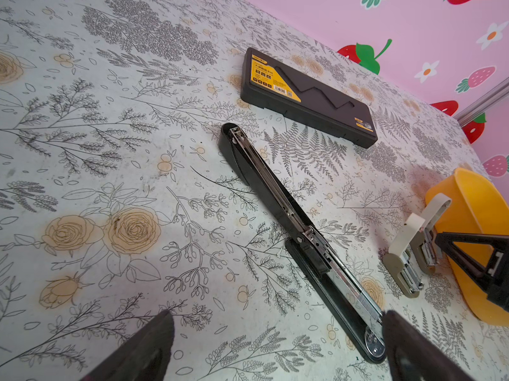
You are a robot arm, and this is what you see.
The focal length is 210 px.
Which way, and how far, should the hand shift sideways to be centered on the yellow label at x=264, y=74 (cm)?
Left by 1.9 centimetres
Which way, and how far, should the hand shift sideways to be centered on the black case at x=327, y=110 (cm)?
Right by 8.3 centimetres
Guess how far the yellow label at x=264, y=74 is from the lens. In cm, please.
About 31.1 centimetres
Along the approach direction, how far must the gripper still advance to reach the black case at x=327, y=110 (cm)?
About 31.1 centimetres
